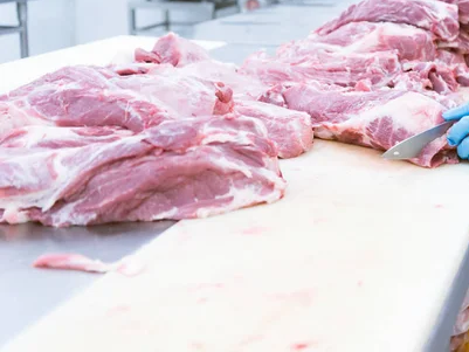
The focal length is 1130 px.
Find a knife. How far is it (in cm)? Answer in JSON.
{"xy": [440, 130], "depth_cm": 165.1}
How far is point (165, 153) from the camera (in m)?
1.480
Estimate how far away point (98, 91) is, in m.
1.616
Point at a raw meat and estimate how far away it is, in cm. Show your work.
Position in the image: (372, 118)
Edges: (284, 97), (454, 150)
Size in pixels = √((454 − 284)² + (150 − 97)²) = 178 px
Real size ≈ 26.7 cm
Distance from the camera = focal length × real size ÷ size in pixels = 1130 × 26.7 ÷ 178 = 169.5 cm
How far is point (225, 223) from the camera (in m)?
1.456
